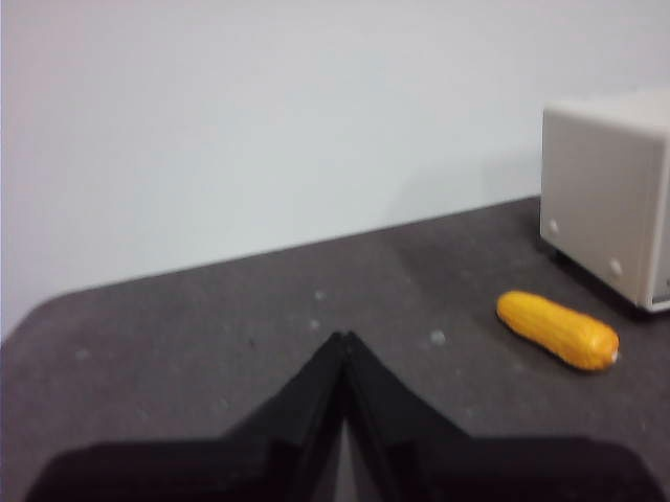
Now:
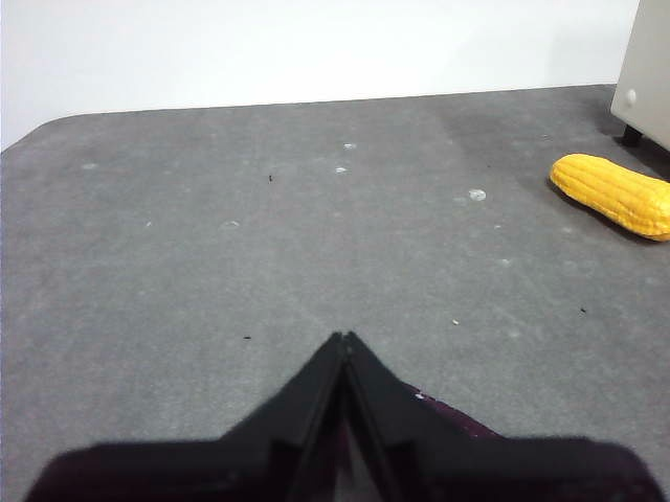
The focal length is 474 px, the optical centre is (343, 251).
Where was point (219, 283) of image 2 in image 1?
hidden
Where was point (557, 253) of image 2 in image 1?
[512, 396]
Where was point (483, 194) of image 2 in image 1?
[442, 336]
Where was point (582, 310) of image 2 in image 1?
hidden
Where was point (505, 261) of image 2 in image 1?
[469, 412]
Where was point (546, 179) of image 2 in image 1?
[495, 313]
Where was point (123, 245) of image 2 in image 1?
hidden
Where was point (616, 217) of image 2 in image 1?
[556, 352]
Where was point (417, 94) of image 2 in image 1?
[373, 228]
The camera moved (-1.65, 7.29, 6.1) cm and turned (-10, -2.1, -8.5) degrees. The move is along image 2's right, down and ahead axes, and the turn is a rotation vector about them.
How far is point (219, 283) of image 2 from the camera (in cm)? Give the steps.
Match in image 1: hidden, so can't triangulate
Depth ≈ 34.9 cm
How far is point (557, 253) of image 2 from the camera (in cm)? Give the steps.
Match in image 1: (512, 396)
Lens distortion: small
Corrected for the turn = (512, 396) rotated by (10, 2.1, 8.5) degrees = (508, 334)
Disparity in y = 334 - 253 = 81 px
Pixels from centre = 334 - 251 = 83 px
Depth = (focal length · move down - pixels from centre · move ahead) / disparity = (474 · 7.29 - 83 · 6.1) / 81 = (3455.46 - 506.3) / 81 = 2949.16 / 81 = 36.4 cm
